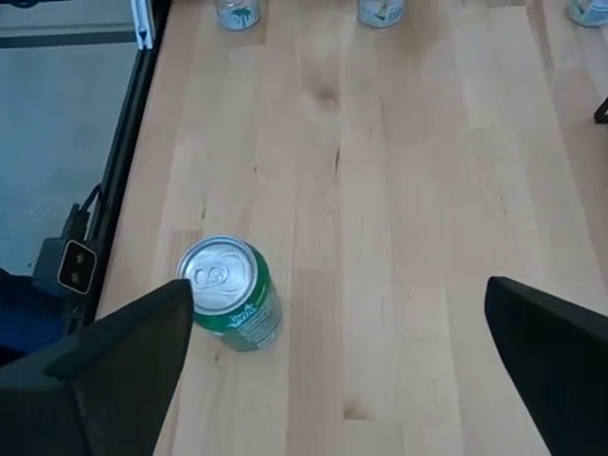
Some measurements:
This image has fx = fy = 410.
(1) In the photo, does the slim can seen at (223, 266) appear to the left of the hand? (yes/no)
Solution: yes
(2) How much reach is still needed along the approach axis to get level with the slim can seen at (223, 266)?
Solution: 14.9 cm
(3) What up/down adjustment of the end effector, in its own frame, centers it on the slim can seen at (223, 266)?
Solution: down by 6.3 cm
